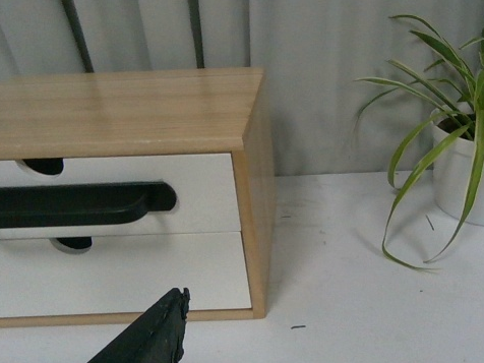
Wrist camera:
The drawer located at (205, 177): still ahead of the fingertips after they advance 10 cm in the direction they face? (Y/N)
Y
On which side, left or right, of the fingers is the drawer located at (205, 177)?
left
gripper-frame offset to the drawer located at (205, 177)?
9.0 cm to the left; 8.5 cm down; 22.9 cm forward
